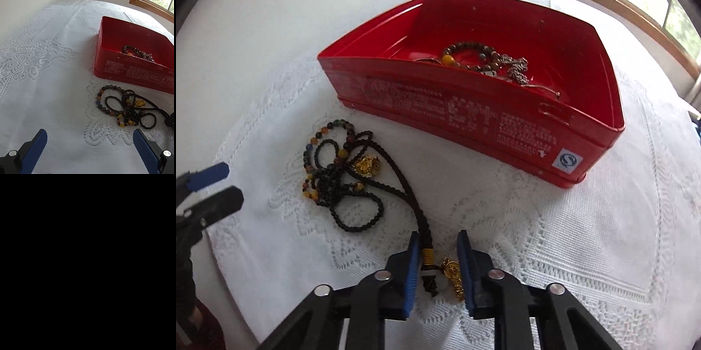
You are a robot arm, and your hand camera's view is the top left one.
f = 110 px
Prompt: nearer the camera? the point at (169, 114) or the point at (66, 167)
Response: The point at (66, 167)

Prompt: nearer the camera? the red tin box at pixel (135, 75) or the point at (79, 27)
Response: The red tin box at pixel (135, 75)

Prompt: nearer the camera? the point at (109, 102) or the point at (149, 47)
Response: The point at (109, 102)

Prompt: nearer the camera? the point at (144, 79) or the point at (88, 16)
Response: The point at (144, 79)

Prompt: Between the red tin box at pixel (135, 75) and the point at (109, 102), what's the distance in centimeters?
Response: Roughly 7.7 cm

